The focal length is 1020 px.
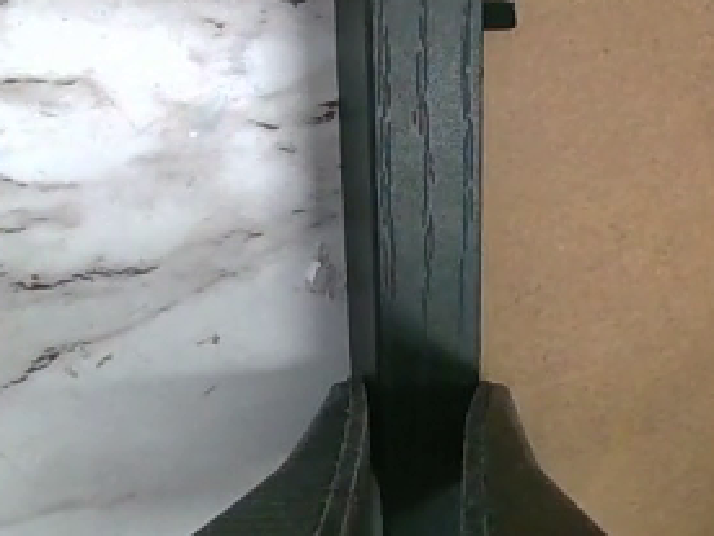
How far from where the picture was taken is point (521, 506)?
96 millimetres

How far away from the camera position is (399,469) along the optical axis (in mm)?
145

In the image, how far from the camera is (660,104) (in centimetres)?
14.0

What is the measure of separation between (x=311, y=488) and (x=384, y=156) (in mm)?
45

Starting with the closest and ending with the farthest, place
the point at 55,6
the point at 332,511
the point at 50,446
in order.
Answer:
the point at 332,511 → the point at 55,6 → the point at 50,446

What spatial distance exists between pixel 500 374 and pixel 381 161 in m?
0.040

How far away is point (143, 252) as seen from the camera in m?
0.139

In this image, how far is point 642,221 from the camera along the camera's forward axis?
0.146m

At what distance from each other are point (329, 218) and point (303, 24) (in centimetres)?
2.7

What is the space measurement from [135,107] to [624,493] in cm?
9.8

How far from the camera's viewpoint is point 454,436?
0.144 m

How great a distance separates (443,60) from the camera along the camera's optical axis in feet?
0.410

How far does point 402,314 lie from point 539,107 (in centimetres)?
3.3

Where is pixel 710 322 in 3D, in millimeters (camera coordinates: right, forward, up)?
(56, 157, -9)

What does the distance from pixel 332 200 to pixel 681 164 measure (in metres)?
0.051

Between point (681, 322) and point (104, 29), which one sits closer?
point (104, 29)

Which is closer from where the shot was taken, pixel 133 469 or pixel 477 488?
pixel 477 488

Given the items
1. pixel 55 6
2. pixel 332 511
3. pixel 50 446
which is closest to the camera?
pixel 332 511

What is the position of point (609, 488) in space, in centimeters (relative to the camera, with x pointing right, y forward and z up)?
(4.2, 16.4, -3.6)

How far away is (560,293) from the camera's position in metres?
0.147

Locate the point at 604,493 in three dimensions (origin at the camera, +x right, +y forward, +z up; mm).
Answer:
(41, 164, -37)

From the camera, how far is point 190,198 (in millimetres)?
138

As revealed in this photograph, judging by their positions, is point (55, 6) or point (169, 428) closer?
point (55, 6)
